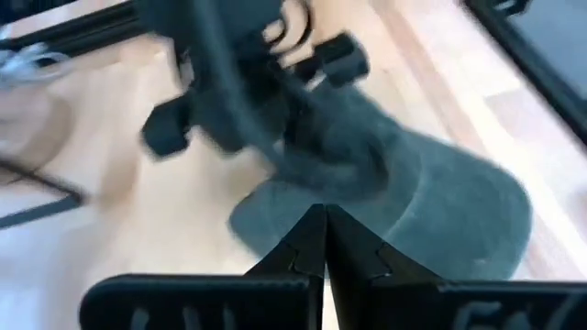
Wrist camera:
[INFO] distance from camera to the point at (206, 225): 11 inches
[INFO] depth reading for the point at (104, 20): 19 inches
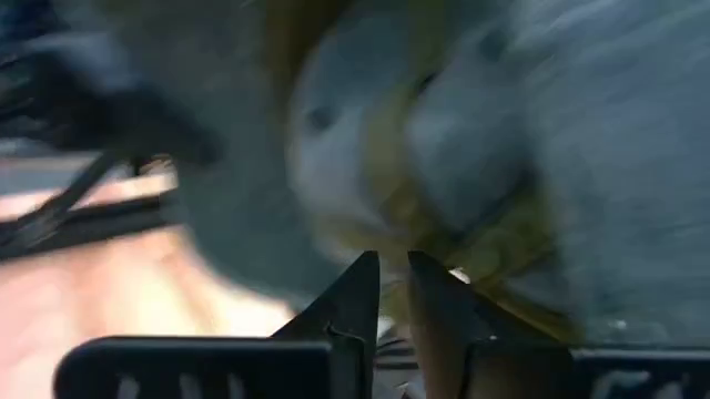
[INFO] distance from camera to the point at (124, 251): 19 inches
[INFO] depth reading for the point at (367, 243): 5 inches
